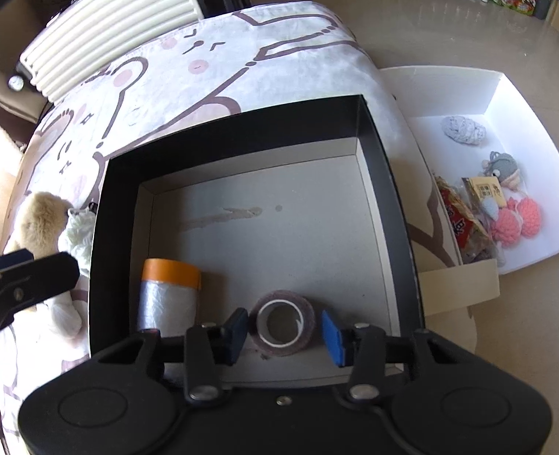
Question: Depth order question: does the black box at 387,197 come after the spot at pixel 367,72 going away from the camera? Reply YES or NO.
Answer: NO

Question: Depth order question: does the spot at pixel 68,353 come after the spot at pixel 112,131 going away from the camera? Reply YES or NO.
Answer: NO

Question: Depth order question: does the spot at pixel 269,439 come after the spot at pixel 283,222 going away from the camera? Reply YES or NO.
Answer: NO

